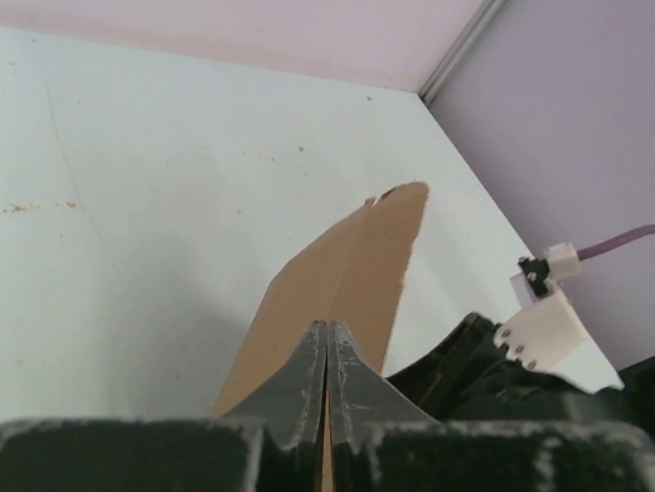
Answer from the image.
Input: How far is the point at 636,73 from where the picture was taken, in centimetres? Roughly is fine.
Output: 75 centimetres
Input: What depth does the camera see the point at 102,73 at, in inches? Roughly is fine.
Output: 24 inches
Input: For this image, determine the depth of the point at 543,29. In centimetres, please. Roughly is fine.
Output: 86 centimetres
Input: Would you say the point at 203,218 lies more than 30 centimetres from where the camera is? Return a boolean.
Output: True
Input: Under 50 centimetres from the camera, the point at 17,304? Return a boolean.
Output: True
